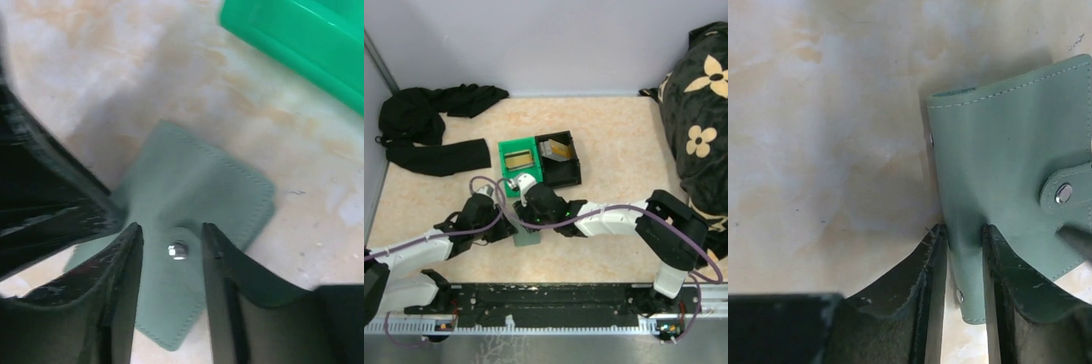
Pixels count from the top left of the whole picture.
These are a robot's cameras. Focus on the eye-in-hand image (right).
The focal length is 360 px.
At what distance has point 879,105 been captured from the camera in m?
0.125

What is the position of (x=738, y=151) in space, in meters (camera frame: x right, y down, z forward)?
(-0.049, -0.009, 0.113)

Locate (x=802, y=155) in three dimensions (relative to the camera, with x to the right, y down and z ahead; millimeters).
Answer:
(-33, -8, 120)

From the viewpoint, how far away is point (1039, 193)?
0.149 meters

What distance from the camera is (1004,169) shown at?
0.454ft

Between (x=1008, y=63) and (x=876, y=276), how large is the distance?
0.099 metres

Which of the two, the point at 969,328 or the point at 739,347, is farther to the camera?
the point at 969,328

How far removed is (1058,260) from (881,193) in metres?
0.096

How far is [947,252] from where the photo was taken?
153 millimetres

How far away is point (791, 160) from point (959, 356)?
13.0 centimetres

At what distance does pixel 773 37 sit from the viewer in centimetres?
10.7

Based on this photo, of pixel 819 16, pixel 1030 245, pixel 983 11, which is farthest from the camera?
pixel 1030 245

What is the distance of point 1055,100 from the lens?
0.443 ft

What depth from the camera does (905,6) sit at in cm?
11.9

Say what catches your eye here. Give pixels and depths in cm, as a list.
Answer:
- card holder [1004, 170]: 13.9 cm

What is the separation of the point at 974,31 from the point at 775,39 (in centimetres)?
6.7

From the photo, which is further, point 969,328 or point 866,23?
point 969,328

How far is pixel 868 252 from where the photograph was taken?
14.1 cm
